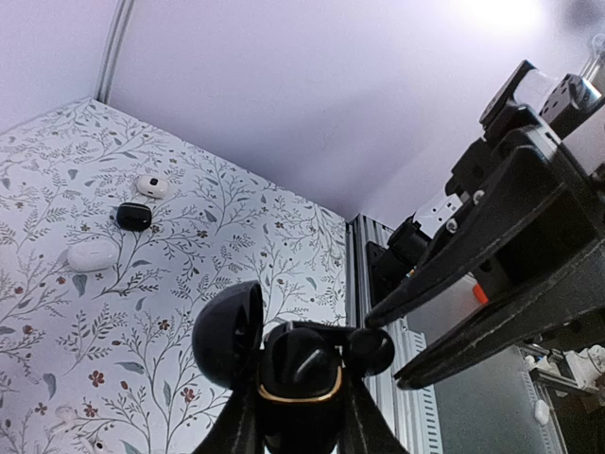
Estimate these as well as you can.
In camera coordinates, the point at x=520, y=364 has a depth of 60.5 cm.
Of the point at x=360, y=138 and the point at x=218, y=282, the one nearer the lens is the point at x=218, y=282.
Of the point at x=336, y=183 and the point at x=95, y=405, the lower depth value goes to the point at x=95, y=405.
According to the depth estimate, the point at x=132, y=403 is 25.2 cm from the camera.
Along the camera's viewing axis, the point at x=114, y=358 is 27.7 cm out.
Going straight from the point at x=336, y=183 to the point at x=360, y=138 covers 12.6 cm.
